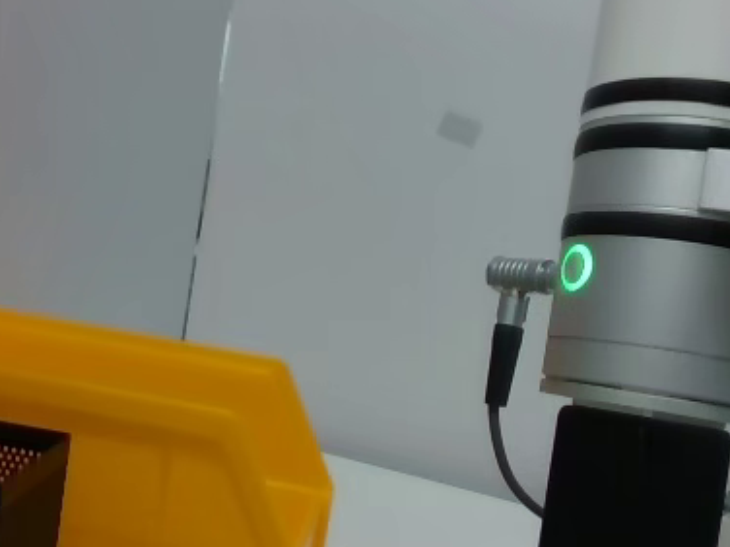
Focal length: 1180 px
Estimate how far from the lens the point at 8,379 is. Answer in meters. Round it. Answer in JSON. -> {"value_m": 0.46}
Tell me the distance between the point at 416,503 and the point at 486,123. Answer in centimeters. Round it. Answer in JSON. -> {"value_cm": 29}
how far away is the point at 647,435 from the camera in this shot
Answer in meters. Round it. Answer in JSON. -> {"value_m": 0.33}
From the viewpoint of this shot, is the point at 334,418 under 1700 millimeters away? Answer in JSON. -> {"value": true}
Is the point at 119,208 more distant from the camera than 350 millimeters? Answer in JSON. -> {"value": true}
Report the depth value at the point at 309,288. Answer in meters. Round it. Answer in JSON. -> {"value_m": 0.94}
